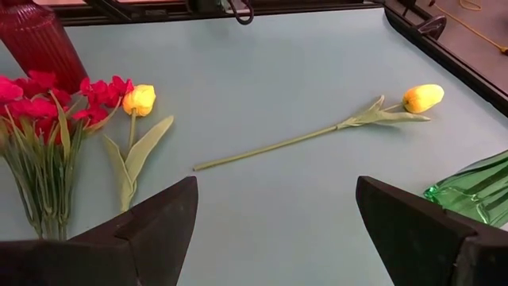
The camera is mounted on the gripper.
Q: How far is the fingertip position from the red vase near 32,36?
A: 32.2cm.
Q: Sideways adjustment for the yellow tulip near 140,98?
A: Left 14.5cm.
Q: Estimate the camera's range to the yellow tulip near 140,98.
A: 29.0cm.
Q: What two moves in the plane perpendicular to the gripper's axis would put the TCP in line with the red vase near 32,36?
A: Left 24.9cm / up 6.5cm.
